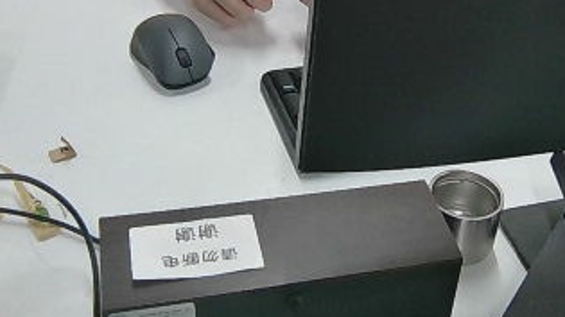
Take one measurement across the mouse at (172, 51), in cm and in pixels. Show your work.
Real size ≈ 6.3 cm
Edge pixels: (151, 73), (196, 27)
Size in the image = sqrt((196 - 151)^2 + (73 - 27)^2) = 64 px
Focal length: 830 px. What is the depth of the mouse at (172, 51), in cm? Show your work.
Distance = focal length * real size / size in the image = 830 * 6.3 / 64 = 81.7 cm
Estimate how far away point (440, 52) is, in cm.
45.3
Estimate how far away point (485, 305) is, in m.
0.60
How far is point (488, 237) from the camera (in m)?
0.61
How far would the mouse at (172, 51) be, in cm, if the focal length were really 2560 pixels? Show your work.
Distance = focal length * real size / size in the image = 2560 * 6.3 / 64 = 252.0 cm
